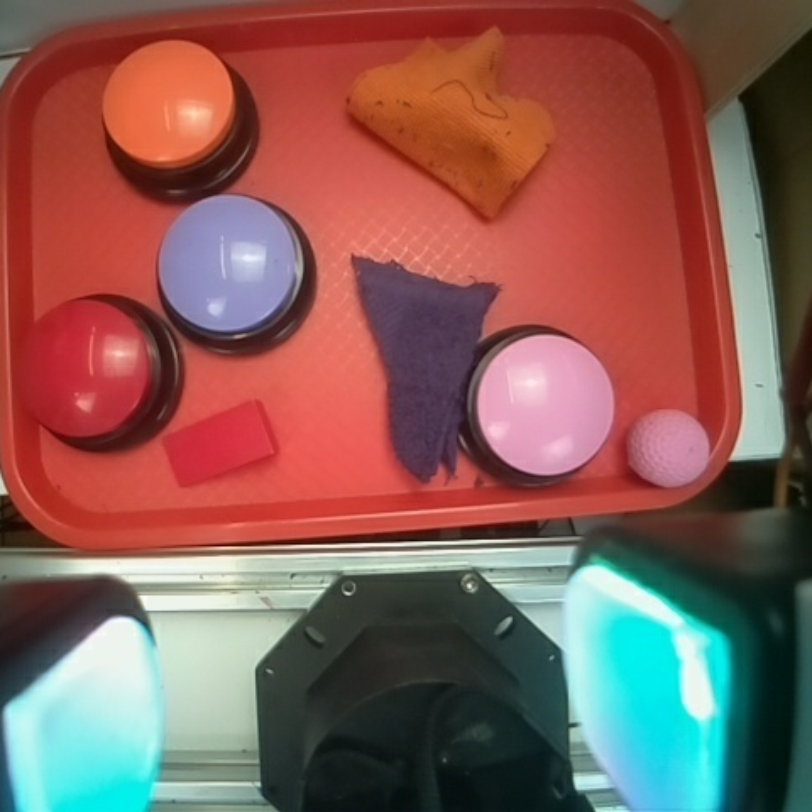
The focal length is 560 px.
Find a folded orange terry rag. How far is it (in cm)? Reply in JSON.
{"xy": [457, 115], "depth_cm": 27.8}
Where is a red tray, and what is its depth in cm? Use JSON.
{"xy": [645, 205], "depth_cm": 32.5}
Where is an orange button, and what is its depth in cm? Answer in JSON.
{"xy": [173, 105], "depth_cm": 28.6}
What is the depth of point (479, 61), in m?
0.284
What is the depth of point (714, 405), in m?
0.311
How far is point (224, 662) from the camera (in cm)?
30.3
